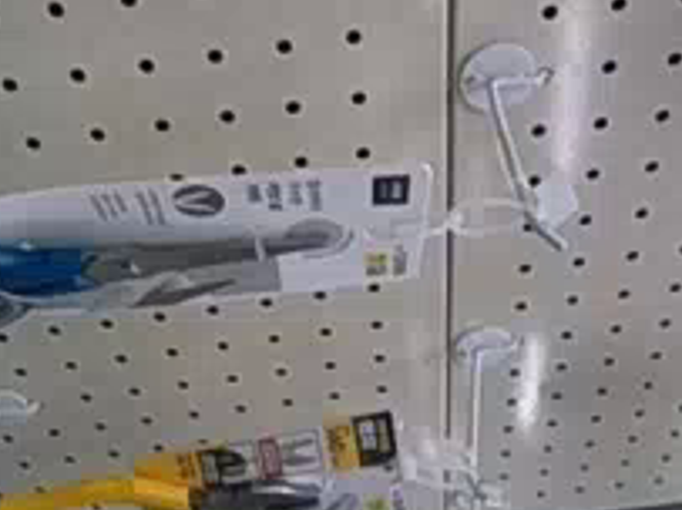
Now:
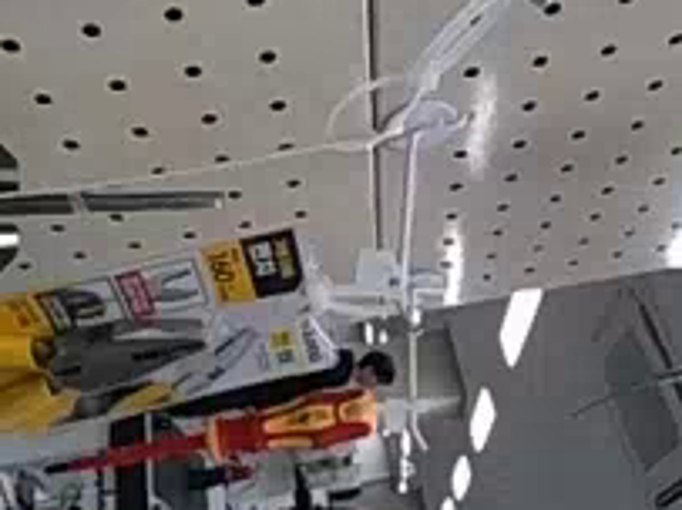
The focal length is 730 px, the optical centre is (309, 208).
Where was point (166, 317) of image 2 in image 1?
[291, 478]
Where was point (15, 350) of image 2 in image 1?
[176, 497]
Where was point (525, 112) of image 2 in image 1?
[564, 340]
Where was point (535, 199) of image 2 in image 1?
[579, 419]
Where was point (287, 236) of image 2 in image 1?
[386, 417]
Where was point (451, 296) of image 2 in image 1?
out of view
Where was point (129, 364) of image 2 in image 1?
out of view
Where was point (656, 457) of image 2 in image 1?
out of view
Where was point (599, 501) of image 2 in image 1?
out of view
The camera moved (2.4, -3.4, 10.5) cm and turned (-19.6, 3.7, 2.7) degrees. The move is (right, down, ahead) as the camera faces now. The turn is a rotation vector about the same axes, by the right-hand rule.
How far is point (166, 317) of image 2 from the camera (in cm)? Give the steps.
Match in image 1: (291, 478)
Lens distortion: small
With the camera's turn undone = (291, 478) rotated by (19.6, -3.7, -2.7) degrees = (252, 219)
Shift in y = 219 - 317 = -98 px
Pixels from centre = 219 - 208 = 11 px
Depth = (focal length * move down - pixels from centre * move ahead) / shift = (730 * (-3.4) - 11 * 10.5) / (-98) = (-2482 - 115.5) / (-98) = -2597.5 / (-98) = 26.5 cm
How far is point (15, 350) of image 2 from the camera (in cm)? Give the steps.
Match in image 1: (176, 497)
Lens distortion: small
With the camera's turn undone = (176, 497) rotated by (19.6, -3.7, -2.7) degrees = (145, 242)
Shift in x = 145 - 15 = 130 px
Pixels from centre = 145 - 309 = -164 px
Depth = (focal length * move right - pixels from centre * move ahead) / shift = (730 * 2.4 - (-164) * 10.5) / 130 = (1752 - (-1722)) / 130 = 3474 / 130 = 26.7 cm
